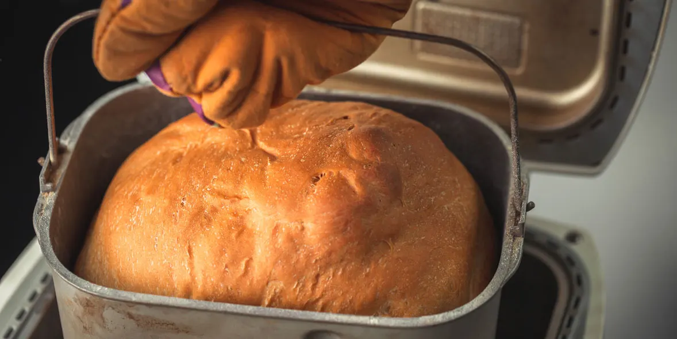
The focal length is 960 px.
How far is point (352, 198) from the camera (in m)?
0.39
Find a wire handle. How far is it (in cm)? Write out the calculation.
Pixel: (360, 29)
Endpoints: (45, 67), (516, 110)
Size in pixels = √((516 - 45)² + (110 - 67)²) = 473 px
Real size ≈ 19.1 cm
Distance = focal length · real size / size in pixels = 960 · 19.1 / 473 = 38.8 cm
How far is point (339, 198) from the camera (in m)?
0.39
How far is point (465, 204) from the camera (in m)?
0.42
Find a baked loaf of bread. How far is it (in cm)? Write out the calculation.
Pixel: (295, 216)
Endpoints: (95, 216), (491, 222)
Size in pixels = √((491 - 95)² + (222 - 216)²) = 396 px
Real size ≈ 16.4 cm
Distance = focal length · real size / size in pixels = 960 · 16.4 / 396 = 39.8 cm
